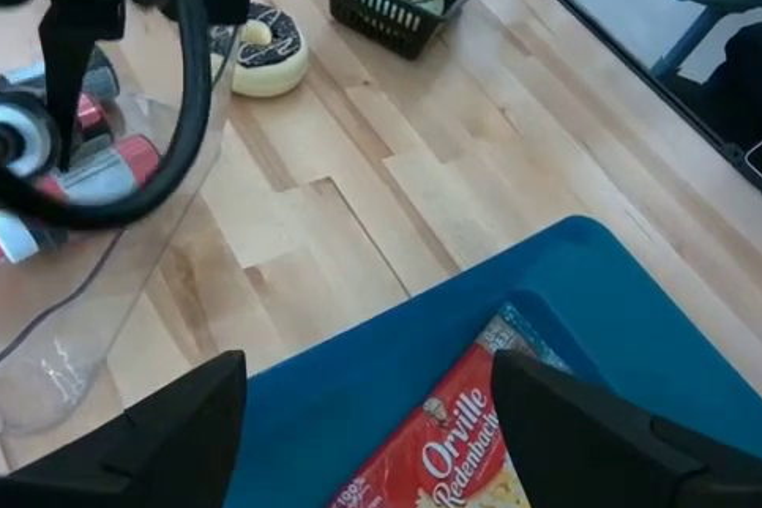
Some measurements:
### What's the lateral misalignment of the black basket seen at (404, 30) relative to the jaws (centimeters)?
Probably 5.3 centimeters to the right.

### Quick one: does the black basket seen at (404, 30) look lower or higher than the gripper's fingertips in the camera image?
The black basket seen at (404, 30) is higher in the camera image.

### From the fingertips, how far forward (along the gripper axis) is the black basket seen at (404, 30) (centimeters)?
36.6 centimeters from the fingertips.

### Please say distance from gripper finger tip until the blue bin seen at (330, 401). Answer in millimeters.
Estimated at 173 millimeters.

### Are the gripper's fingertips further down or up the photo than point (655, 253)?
The gripper's fingertips are further down in the photo.

